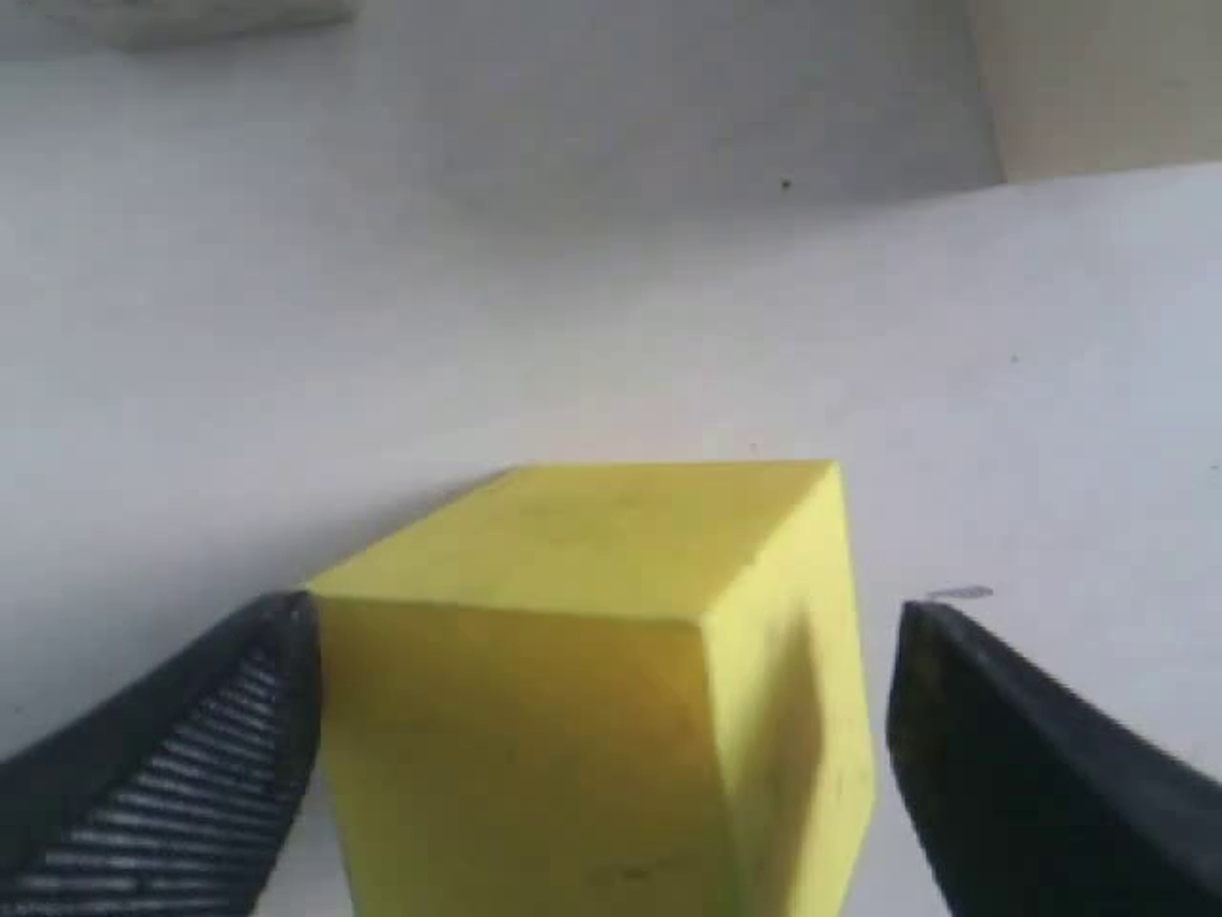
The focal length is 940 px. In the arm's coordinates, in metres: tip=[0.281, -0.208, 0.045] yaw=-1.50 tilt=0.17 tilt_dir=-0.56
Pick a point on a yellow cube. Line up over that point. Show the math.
Yellow cube: pixel (596, 715)
Where the gripper would land: (620, 666)
Error right in the image: about -0.005 m
Error up in the image: about 0.004 m
Image right, in the arm's axes = (cos(yaw), sin(yaw)) = (cos(-1.50), sin(-1.50)) = (0.071, -0.997)
Image up, in the arm's axes = (-sin(yaw), cos(yaw)) = (0.997, 0.071)
Move = error right * image right + error up * image up = -0.005 * (0.071, -0.997) + 0.004 * (0.997, 0.071) = (0.004, 0.005) m
New position = tip + move = (0.281, -0.208) + (0.004, 0.005) = (0.285, -0.203) m
Length of the move = sqrt(0.004^2 + 0.005^2) = 0.006 m
Lined up already (within 0.02 m)? 0.006 < 0.02, so yes
